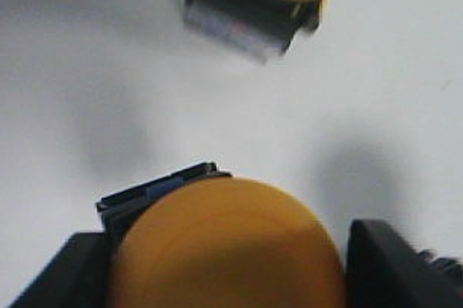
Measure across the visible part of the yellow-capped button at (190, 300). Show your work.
Actual size ≈ 3.5 cm
Edges: (107, 306), (342, 290)
Apparent size = √((342 - 107)² + (306 - 290)²) = 236 px
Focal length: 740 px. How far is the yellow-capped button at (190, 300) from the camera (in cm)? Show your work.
Distance = focal length · actual size / apparent size = 740 · 3.5 / 236 = 11.0 cm
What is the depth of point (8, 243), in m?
0.243
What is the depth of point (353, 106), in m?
0.275
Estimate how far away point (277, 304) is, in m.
0.108
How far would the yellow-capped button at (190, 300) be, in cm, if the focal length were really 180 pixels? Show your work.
Distance = focal length · actual size / apparent size = 180 · 3.5 / 236 = 2.7 cm
